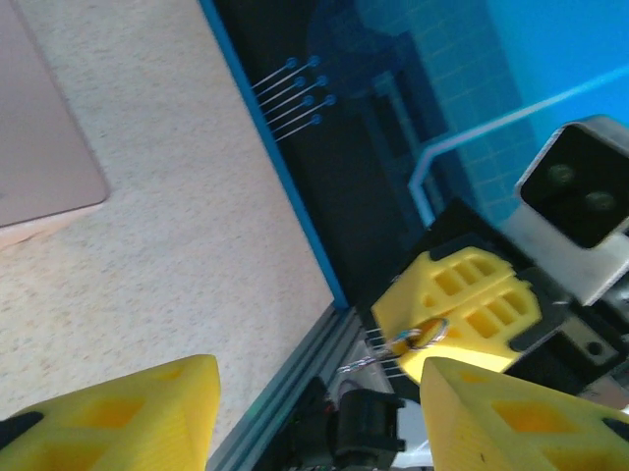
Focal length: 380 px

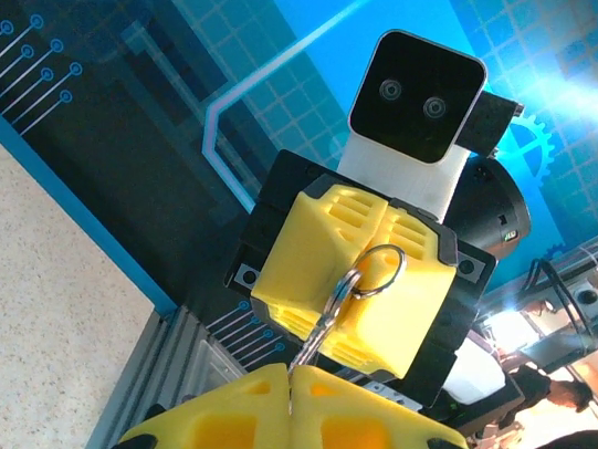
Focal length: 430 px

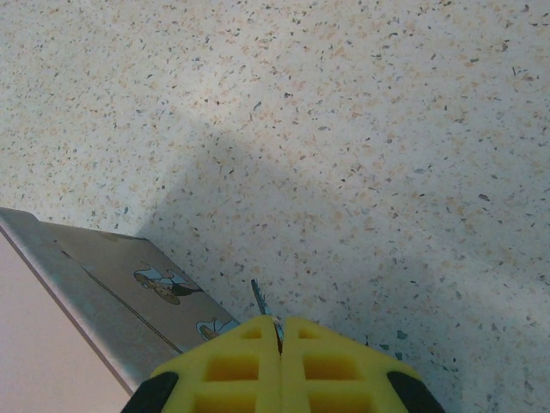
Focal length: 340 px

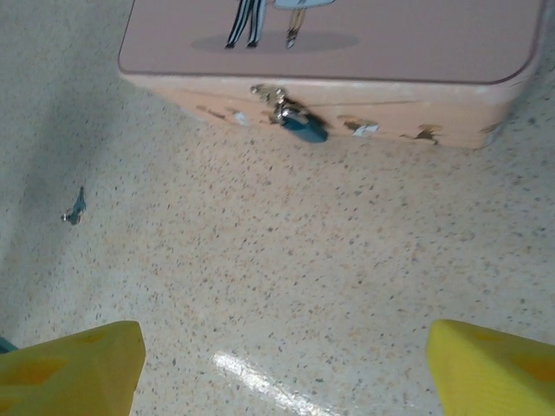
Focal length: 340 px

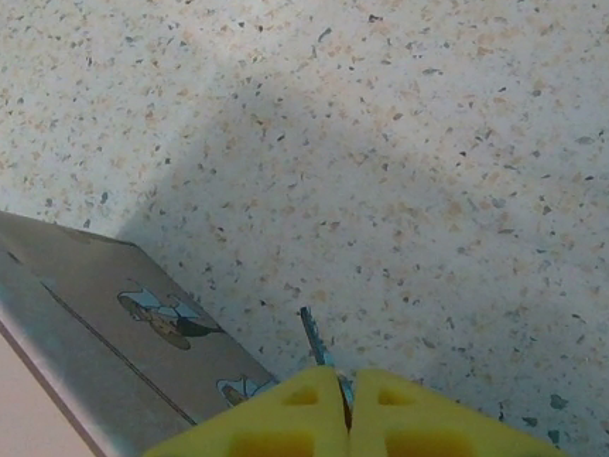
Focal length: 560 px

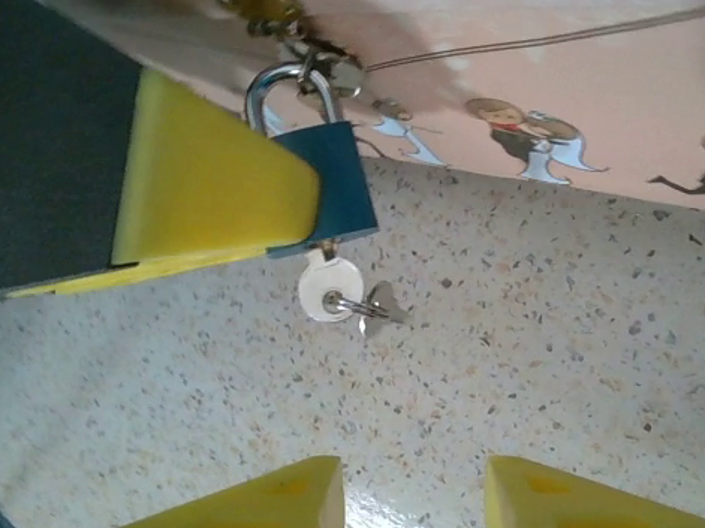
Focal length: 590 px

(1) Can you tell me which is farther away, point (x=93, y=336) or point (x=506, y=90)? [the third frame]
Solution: point (x=506, y=90)
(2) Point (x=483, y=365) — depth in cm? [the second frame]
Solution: about 41.7 centimeters
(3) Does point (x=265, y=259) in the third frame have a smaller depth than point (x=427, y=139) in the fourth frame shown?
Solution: yes
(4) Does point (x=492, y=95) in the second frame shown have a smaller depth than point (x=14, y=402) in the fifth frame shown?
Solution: no
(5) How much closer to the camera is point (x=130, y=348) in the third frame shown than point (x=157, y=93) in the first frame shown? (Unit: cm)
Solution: 39.9 centimeters
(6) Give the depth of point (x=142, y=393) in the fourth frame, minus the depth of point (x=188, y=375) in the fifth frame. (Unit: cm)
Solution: 15.3 centimeters
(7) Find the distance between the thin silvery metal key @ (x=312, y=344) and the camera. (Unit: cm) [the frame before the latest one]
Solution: about 17.1 centimeters
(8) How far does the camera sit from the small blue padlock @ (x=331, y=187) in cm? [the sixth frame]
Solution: about 12.4 centimeters
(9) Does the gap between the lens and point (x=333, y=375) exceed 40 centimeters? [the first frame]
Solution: yes
